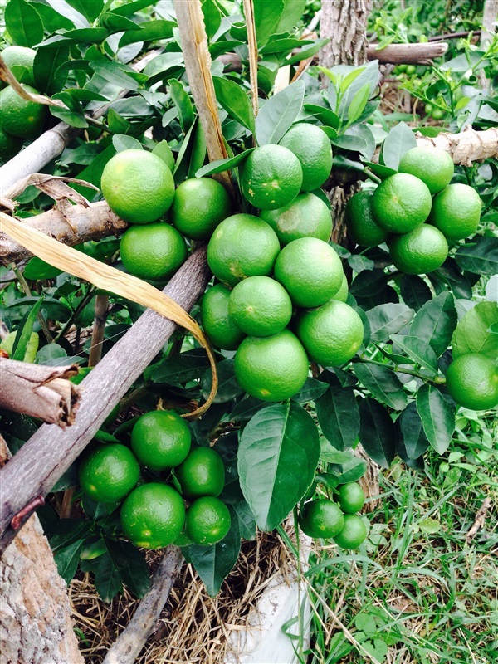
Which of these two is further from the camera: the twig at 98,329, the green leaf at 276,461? It would be the twig.
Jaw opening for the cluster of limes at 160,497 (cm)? Probably around 10.2cm.
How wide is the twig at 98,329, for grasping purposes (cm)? It's about 0.9cm across.
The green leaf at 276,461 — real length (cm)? Maybe 8.1cm.
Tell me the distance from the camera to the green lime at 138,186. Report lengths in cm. I'd estimate 47.3cm.
